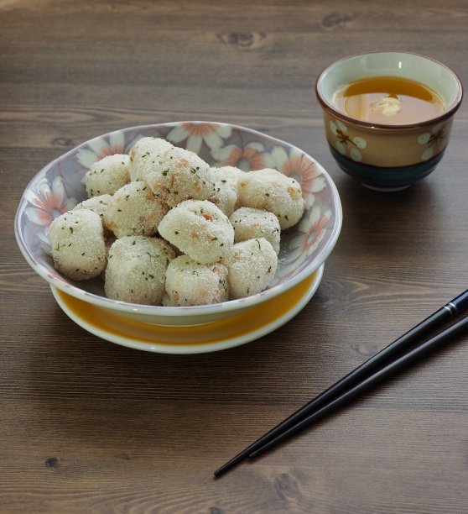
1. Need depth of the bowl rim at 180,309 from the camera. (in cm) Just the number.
51.3
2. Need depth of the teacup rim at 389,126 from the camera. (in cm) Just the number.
61.9
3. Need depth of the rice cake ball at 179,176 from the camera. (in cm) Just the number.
55.7
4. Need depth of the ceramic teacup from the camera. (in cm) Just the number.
62.6
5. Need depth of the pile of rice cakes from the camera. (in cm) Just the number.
54.4
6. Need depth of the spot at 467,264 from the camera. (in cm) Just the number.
60.6
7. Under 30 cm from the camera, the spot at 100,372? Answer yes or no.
No
